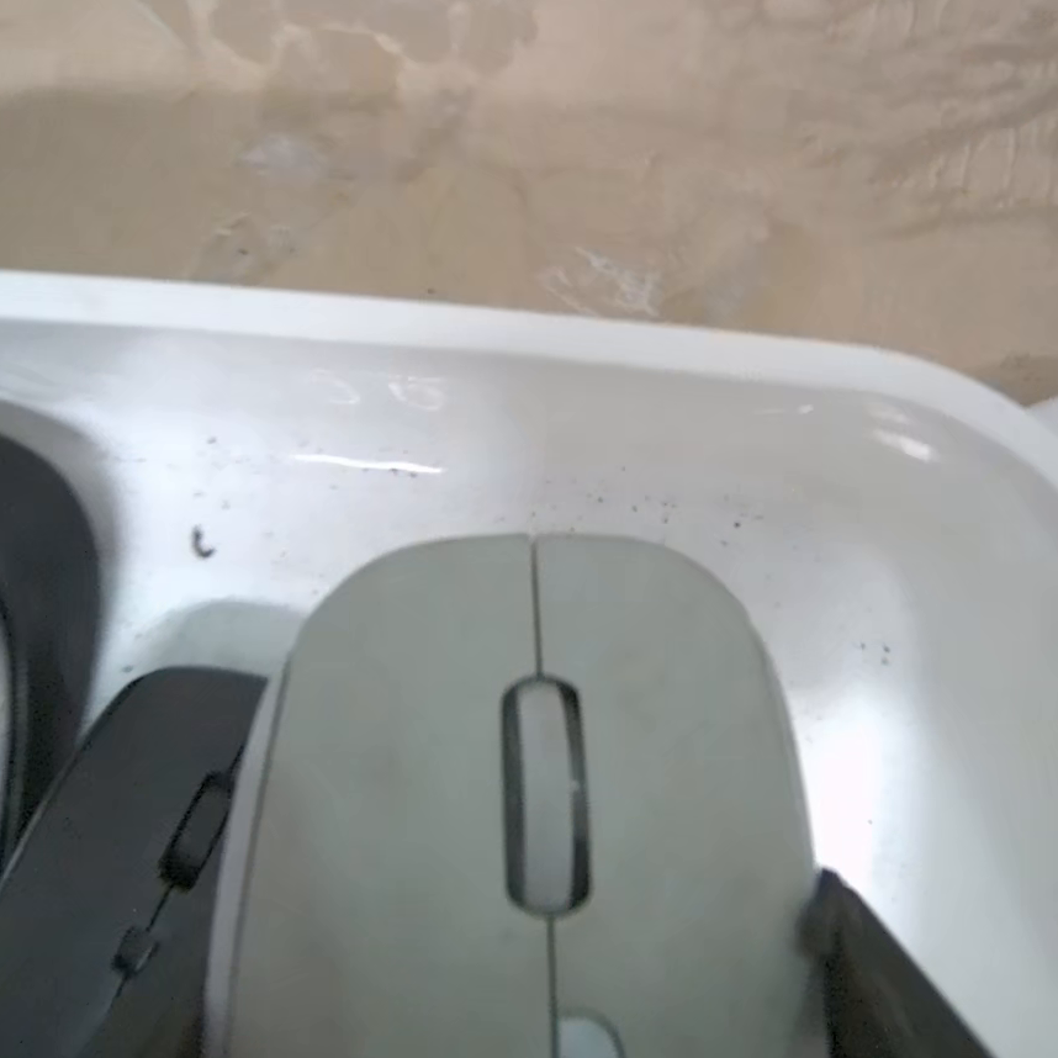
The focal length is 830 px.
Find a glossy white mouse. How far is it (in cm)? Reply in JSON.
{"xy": [517, 1010], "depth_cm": 7.5}
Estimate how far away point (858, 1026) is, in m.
0.078
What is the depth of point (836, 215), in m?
0.171
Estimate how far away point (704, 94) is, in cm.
17.3
